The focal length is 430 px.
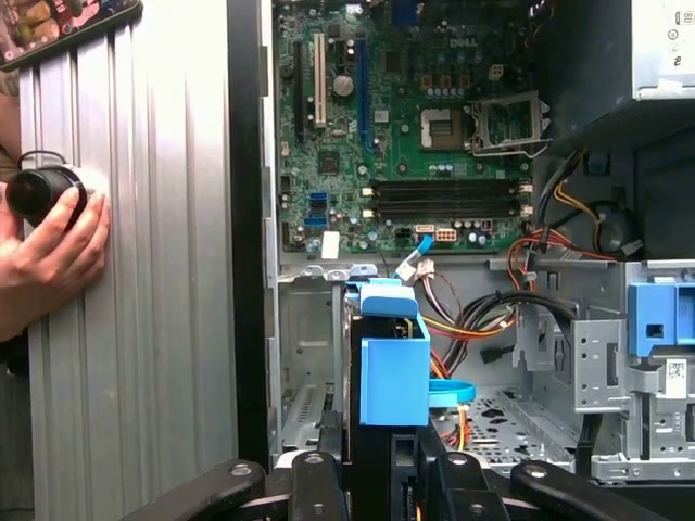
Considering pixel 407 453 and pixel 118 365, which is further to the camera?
pixel 118 365

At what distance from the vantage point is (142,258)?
1.439ft

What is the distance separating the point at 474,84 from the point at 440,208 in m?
0.12

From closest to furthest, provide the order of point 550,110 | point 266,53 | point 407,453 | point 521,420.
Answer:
point 407,453, point 266,53, point 521,420, point 550,110

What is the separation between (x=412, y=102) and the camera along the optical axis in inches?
16.22

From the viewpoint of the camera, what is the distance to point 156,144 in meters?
0.43

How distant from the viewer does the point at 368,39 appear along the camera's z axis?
16.21 inches

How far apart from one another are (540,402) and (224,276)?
33.2 cm

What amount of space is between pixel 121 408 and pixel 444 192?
0.40 metres

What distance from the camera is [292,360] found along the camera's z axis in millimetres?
432

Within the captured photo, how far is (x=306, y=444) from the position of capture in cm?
29.2

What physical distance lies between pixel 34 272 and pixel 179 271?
0.12 meters

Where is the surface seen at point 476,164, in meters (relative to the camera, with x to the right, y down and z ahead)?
(0.124, -0.098, 0.413)

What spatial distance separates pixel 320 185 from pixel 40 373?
1.145ft

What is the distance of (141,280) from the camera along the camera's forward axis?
17.33 inches

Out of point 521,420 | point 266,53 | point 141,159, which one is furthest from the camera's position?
point 141,159

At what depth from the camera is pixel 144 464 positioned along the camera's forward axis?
1.456 ft

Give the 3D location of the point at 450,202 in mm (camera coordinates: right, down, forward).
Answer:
(98, -61, 409)

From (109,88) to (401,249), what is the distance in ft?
1.12

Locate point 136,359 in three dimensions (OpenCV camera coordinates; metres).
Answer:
(-0.219, 0.097, 0.442)

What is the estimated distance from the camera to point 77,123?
1.435 ft

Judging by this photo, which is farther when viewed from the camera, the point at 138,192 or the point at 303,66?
the point at 138,192

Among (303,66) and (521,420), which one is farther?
(303,66)
